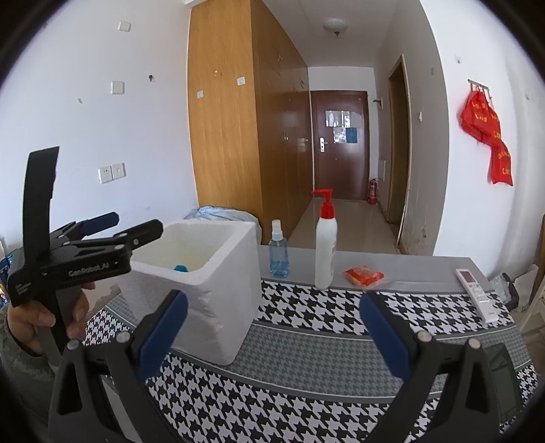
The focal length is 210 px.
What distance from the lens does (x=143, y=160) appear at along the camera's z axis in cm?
111.4

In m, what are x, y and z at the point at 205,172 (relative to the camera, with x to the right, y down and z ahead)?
(-0.531, -0.391, 1.588)

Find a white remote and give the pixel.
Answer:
[478, 295]

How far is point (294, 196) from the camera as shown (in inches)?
97.79

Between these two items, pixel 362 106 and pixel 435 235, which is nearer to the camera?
pixel 435 235

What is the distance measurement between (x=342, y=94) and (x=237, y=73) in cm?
266.5

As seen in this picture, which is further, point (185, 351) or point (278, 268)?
point (278, 268)

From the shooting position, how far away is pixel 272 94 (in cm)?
156.0

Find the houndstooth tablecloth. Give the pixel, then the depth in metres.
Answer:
[307, 375], 0.229 metres

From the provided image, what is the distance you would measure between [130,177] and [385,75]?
10.418ft

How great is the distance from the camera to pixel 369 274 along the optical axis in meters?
0.394

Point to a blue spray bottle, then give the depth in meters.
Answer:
(279, 253), 0.446 meters

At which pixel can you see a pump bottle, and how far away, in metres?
(325, 245), 0.373 metres

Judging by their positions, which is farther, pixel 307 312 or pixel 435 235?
pixel 435 235

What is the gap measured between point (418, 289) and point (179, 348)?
18.88 inches

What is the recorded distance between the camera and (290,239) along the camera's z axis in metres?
2.332

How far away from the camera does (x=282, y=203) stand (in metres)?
2.018

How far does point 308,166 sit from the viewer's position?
3324 millimetres

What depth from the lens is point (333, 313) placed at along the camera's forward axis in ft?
1.116

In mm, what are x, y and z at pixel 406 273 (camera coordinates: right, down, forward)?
(319, 119, 416)

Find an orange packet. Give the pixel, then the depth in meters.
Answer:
(364,274), 0.400 meters

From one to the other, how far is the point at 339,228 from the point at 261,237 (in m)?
1.336
